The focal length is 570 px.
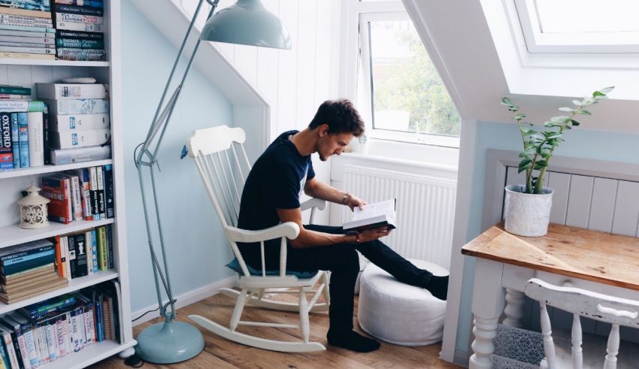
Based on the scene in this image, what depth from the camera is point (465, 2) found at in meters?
1.94

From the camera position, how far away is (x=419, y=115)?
3547 millimetres

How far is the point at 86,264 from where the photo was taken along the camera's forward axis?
7.90 feet

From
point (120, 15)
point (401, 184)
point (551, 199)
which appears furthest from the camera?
point (401, 184)

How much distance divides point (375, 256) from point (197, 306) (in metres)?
1.05

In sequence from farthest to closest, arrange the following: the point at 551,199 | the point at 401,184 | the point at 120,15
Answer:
the point at 401,184 > the point at 120,15 > the point at 551,199

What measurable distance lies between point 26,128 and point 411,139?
7.37 ft

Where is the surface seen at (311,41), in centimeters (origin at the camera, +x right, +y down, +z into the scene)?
(-5, -84, 336)

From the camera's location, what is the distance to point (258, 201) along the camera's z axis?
2592mm

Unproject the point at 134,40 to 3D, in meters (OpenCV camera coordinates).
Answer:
(-0.86, -0.67, 2.66)

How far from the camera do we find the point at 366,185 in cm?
351

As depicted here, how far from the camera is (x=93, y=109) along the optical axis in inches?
90.4

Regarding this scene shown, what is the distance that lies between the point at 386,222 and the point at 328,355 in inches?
28.3

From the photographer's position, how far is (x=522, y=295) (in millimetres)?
2291

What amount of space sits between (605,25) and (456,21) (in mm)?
673

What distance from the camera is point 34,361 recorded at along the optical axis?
7.42 feet

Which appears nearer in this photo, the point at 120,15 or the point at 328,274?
the point at 120,15

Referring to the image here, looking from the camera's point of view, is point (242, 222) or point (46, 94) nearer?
point (46, 94)

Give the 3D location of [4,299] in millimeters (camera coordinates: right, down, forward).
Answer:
(-1178, 431, 2141)

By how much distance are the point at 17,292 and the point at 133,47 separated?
3.92 ft

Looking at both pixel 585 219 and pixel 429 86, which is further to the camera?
pixel 429 86

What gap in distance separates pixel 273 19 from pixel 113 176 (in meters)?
0.93

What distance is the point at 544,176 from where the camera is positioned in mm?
2359
